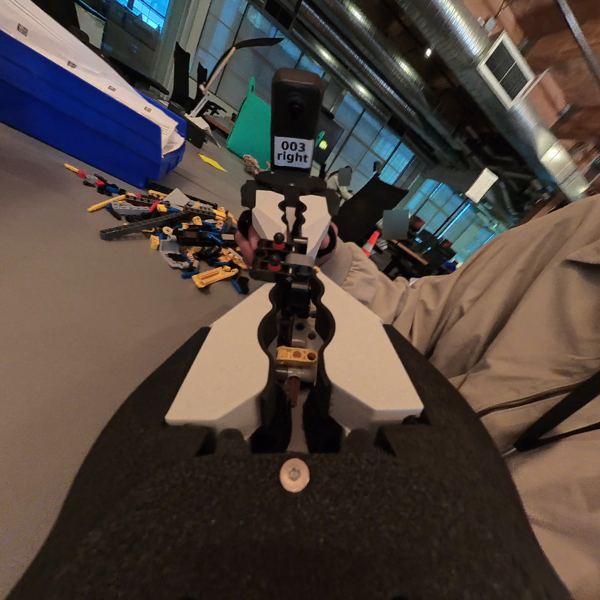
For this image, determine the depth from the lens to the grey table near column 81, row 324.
Depth: 0.187 metres.

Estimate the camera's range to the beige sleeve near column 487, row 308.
Maybe 0.353 metres.

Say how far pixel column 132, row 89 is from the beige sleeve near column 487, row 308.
Roughly 0.696 metres in a straight line.

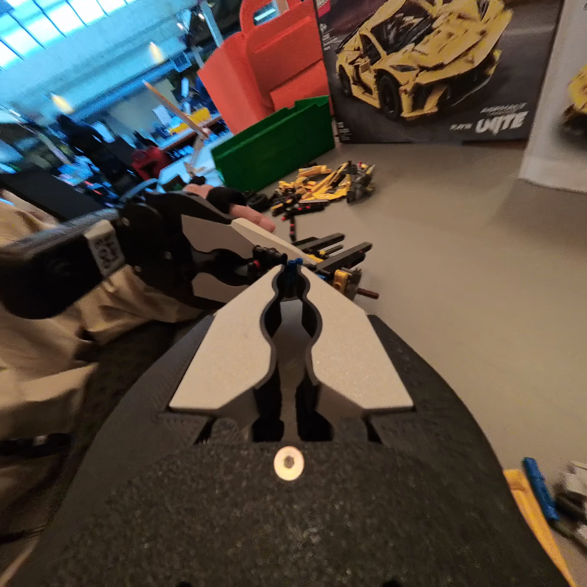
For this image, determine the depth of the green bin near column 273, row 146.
Depth: 0.542 metres.

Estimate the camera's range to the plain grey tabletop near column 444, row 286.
Maybe 0.218 metres.

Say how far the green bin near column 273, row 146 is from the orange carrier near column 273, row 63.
Roughly 0.288 metres in a straight line.

